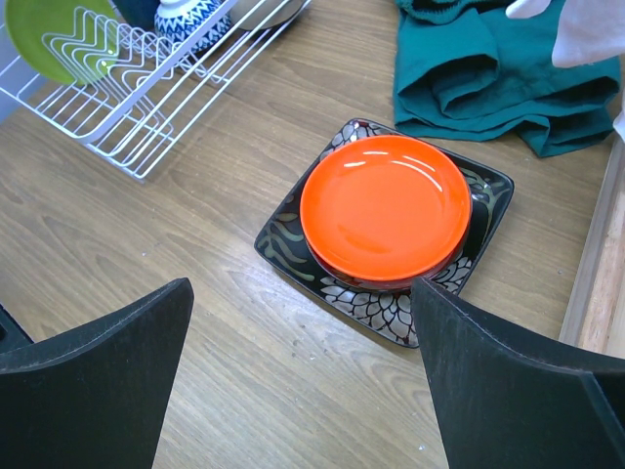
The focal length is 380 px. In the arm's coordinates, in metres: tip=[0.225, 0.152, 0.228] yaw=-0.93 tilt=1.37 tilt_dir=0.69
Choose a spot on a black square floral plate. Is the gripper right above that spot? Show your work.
Black square floral plate: pixel (280, 243)
Spot straight below the gripper: (358, 373)
Error right in the picture ≈ -0.069 m
Error up in the picture ≈ 0.124 m
Picture right, in the arm's axes = (cos(yaw), sin(yaw)) = (cos(-0.93), sin(-0.93)) = (0.598, -0.802)
Picture up, in the arm's axes = (-sin(yaw), cos(yaw)) = (0.802, 0.598)
Move = error right * picture right + error up * picture up = -0.069 * (0.598, -0.802) + 0.124 * (0.802, 0.598) = (0.058, 0.129) m
New position = tip + move = (0.225, 0.152) + (0.058, 0.129) = (0.283, 0.281) m
Length of the move = sqrt(0.058^2 + 0.129^2) = 0.141 m
Lined up (within 0.02 m)? 0.141 >= 0.02, so no
